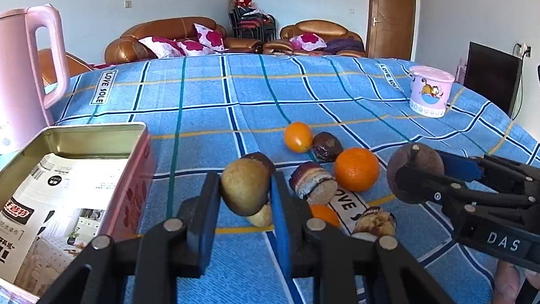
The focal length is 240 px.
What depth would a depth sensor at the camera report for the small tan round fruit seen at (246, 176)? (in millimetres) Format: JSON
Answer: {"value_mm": 109}
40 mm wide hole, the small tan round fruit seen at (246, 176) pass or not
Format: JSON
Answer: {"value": true}
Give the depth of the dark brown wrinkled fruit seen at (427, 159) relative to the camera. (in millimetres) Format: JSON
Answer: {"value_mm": 134}
